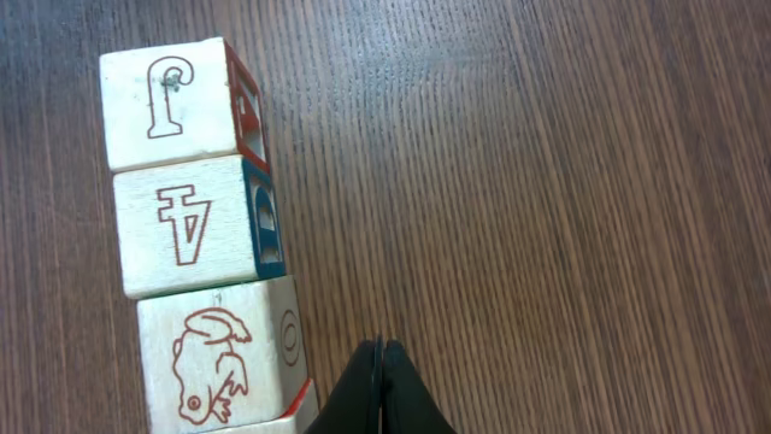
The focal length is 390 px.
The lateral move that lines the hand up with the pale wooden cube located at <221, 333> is 3.5 centimeters to the left.
